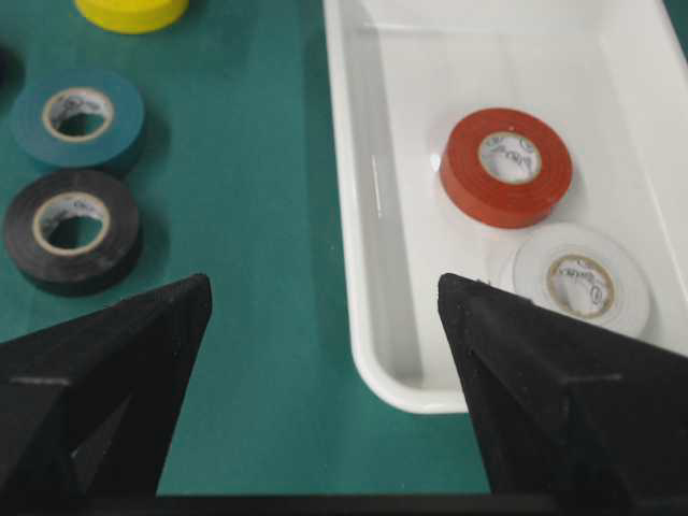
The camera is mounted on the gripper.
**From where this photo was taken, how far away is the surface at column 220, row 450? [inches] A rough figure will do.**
It's 13 in away.

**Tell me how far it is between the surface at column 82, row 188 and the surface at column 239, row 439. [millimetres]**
They're about 150 mm apart.

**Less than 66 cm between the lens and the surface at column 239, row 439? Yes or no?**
yes

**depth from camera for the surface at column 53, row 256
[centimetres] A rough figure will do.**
Approximately 34 cm.

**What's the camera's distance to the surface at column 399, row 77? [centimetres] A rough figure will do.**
It's 44 cm away.

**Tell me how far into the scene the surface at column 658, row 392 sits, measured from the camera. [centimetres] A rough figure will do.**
Around 8 cm.

